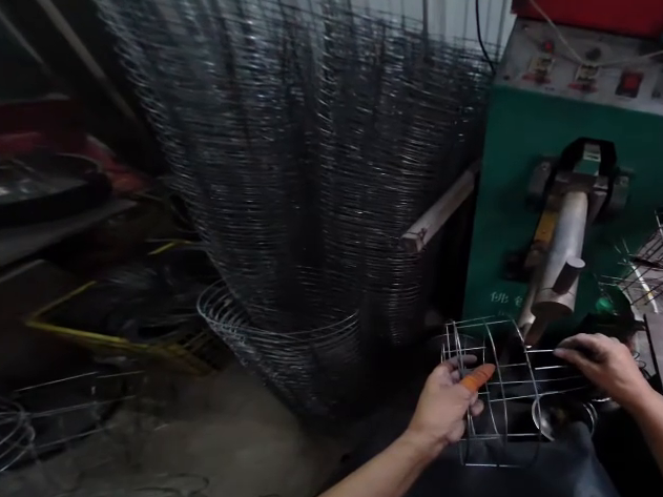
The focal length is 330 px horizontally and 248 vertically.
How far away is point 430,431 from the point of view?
0.291 meters

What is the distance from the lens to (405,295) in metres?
0.855

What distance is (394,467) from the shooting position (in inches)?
11.09

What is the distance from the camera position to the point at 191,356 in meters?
1.190

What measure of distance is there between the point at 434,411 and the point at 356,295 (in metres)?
0.538

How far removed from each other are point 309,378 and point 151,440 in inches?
21.07

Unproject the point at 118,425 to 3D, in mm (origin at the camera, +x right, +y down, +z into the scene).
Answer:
(-518, 633, 1175)

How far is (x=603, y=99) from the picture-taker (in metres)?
0.391

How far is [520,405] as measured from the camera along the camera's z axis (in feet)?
2.496

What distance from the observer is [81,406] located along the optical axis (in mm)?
1040

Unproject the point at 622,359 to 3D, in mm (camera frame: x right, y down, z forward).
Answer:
(281, 152, 249)

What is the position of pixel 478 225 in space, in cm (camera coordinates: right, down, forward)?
(28.4, -7.5, 67.6)

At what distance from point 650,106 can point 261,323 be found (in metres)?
0.933

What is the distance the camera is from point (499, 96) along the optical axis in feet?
1.541

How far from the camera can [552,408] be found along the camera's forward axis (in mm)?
751

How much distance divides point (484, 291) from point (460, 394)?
55.5 centimetres

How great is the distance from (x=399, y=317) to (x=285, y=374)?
29.7 centimetres
